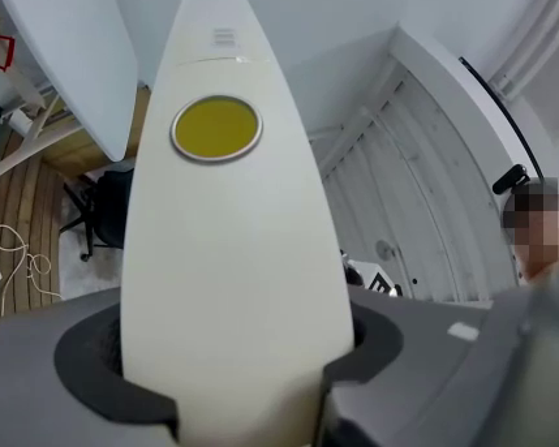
Tell me the distance from the camera to the spot at pixel (334, 93).
A) 1.34 metres
B) 13.87 metres
C) 2.92 metres
D) 6.36 metres
A) 1.34 metres
how far away is the spot at pixel (205, 228) from the camera in this shot
A) 0.12 metres
B) 0.07 metres
B) 0.07 metres
Need depth of the spot at pixel (305, 111) from the camera.
A) 3.63 metres
B) 2.30 metres
C) 1.46 metres
C) 1.46 metres
distance the spot at pixel (205, 228) and the spot at pixel (375, 123)
A) 6.08 metres
B) 2.16 metres
C) 3.62 metres
D) 10.19 metres
B) 2.16 metres
Range to the spot at pixel (312, 119)?
A) 4.04 metres
B) 1.59 metres
C) 2.53 metres
D) 1.00 metres
B) 1.59 metres
Tell which is farther away: the spot at pixel (375, 123) or the spot at pixel (74, 56).
A) the spot at pixel (74, 56)
B) the spot at pixel (375, 123)
B) the spot at pixel (375, 123)
